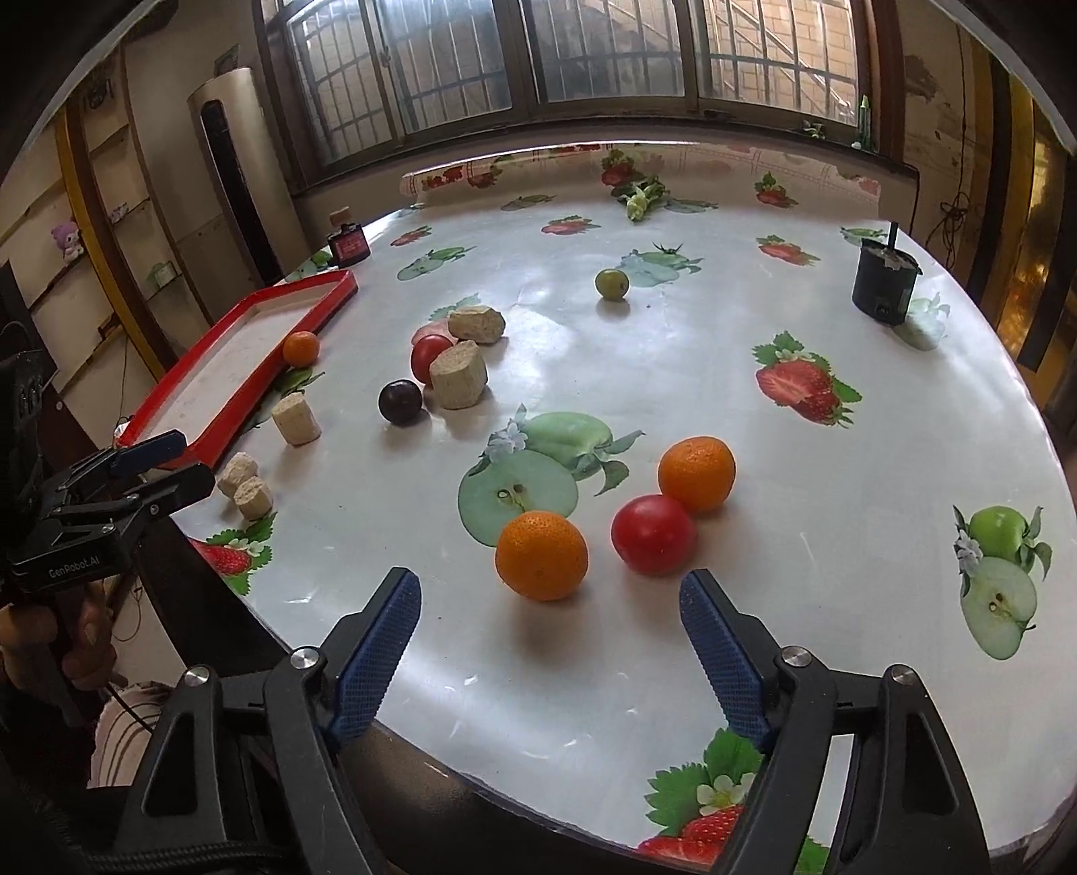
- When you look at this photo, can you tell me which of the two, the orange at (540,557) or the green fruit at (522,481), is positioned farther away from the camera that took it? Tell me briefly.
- the green fruit
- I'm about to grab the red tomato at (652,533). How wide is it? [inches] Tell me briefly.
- 1.2 inches, roughly.
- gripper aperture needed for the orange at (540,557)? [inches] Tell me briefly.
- Around 1.3 inches, I'd say.
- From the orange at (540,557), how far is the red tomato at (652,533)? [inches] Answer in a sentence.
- It's about 1.7 inches.
